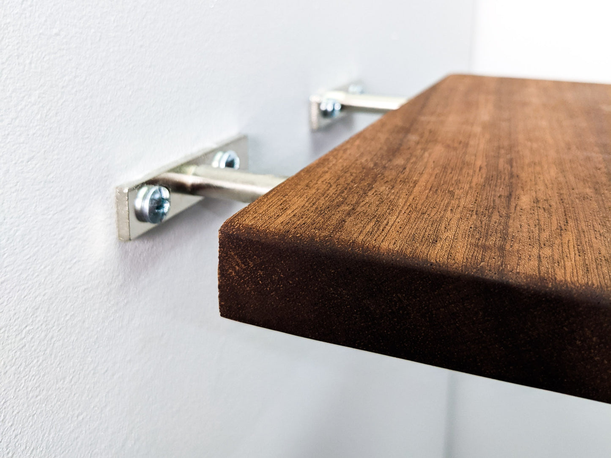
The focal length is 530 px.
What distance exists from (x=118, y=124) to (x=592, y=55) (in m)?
0.99

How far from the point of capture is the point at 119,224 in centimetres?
23

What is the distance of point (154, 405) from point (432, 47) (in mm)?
616

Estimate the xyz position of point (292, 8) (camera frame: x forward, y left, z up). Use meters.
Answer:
(0.35, 0.01, 0.14)

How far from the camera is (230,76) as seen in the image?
0.95ft

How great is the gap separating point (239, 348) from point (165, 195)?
0.47 ft

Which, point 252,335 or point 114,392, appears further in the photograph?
point 252,335

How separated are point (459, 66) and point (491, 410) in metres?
0.59

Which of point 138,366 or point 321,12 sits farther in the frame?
point 321,12

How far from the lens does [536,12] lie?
3.20 ft

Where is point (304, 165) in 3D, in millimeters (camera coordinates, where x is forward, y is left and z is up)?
(411, 1, 49)

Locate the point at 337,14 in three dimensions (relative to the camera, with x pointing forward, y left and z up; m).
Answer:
(0.41, -0.02, 0.17)

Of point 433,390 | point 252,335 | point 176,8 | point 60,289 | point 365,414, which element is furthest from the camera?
point 433,390

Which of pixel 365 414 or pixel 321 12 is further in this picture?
pixel 365 414

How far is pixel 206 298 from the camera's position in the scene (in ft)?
1.01

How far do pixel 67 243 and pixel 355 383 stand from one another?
0.46 metres

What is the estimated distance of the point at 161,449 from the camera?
0.94 feet

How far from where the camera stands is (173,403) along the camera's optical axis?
29 cm

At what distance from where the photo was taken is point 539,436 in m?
0.78

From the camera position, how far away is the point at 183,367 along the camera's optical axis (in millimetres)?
294

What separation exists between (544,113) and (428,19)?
0.46 metres

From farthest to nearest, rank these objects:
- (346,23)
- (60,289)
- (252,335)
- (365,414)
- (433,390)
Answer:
(433,390), (365,414), (346,23), (252,335), (60,289)

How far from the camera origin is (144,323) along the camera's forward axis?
0.84ft
